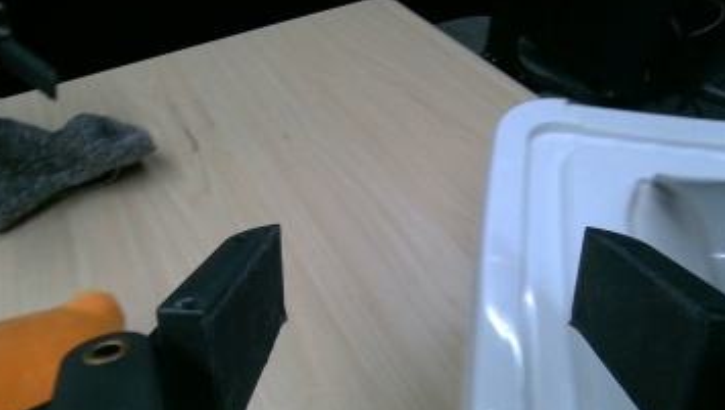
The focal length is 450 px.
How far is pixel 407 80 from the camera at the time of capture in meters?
0.503

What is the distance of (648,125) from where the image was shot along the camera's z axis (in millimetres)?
229

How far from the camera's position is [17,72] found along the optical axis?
1.069 ft

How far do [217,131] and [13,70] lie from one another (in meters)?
0.164

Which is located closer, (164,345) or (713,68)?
(164,345)

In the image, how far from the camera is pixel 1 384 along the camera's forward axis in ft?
0.605

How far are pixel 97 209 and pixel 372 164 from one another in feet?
0.785

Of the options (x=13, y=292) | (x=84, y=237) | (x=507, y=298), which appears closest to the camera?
(x=507, y=298)

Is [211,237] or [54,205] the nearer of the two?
[211,237]

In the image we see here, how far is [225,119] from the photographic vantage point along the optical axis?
1.530ft

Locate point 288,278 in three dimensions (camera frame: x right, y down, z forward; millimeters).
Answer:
(-54, 55, 330)

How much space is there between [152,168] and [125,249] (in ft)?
0.309

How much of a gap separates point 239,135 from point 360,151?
12.2cm

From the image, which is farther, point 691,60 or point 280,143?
point 691,60

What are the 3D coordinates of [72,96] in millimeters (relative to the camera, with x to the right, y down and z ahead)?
(-316, -118, 503)

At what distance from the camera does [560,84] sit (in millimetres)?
1615

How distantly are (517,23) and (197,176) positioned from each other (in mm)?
1493

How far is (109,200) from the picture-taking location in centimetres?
39.2

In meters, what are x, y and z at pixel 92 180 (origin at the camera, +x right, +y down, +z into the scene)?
(-0.235, -0.021, 0.400)

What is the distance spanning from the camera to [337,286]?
12.73 inches

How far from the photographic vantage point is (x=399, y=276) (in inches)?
12.85

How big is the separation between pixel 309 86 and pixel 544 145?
13.07 inches

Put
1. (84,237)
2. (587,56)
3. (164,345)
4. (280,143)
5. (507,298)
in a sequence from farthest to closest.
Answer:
(587,56)
(280,143)
(84,237)
(507,298)
(164,345)
